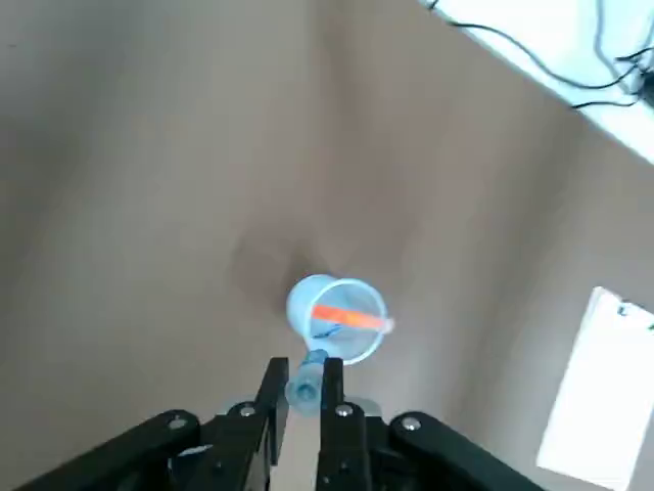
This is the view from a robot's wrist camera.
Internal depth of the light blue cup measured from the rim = 9.0 centimetres
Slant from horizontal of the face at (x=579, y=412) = 0°
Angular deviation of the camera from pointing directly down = 19°
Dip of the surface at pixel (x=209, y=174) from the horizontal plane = 0°
